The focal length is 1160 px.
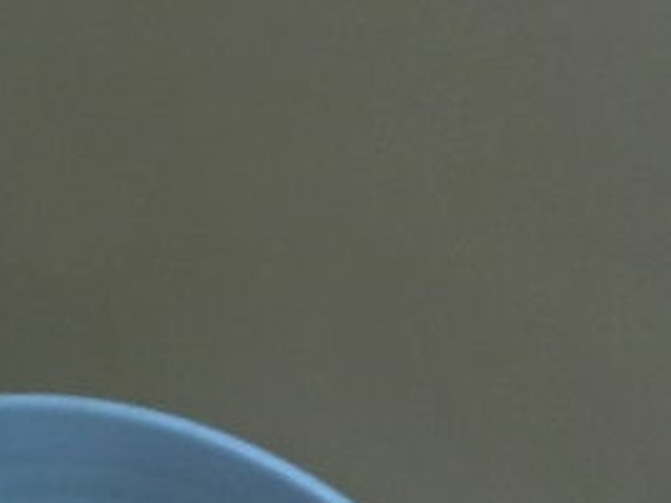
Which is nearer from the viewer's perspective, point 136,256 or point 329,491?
point 329,491

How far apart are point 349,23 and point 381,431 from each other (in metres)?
0.082

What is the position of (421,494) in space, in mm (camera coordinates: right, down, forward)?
(17, 48, 229)

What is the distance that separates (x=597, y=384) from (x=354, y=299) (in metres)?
0.050

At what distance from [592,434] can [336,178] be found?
0.071 metres

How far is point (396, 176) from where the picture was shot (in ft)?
0.765

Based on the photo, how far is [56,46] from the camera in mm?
247

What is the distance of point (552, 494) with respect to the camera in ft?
0.737

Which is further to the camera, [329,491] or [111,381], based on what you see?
[111,381]

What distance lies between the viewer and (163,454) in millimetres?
217

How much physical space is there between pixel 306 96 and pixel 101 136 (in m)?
0.045

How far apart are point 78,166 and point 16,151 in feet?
0.048

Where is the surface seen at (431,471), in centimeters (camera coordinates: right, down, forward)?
(1.9, 4.4, 22.9)

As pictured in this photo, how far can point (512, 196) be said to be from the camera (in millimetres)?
229

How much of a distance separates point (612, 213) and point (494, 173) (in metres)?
0.024

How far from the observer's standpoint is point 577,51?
0.228 m

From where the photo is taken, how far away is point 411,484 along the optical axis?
0.752 ft

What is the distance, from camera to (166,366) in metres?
0.239

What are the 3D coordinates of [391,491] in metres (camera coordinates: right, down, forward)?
(0.011, 0.048, 0.230)

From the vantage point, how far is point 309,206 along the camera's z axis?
9.28 inches

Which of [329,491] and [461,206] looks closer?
[329,491]
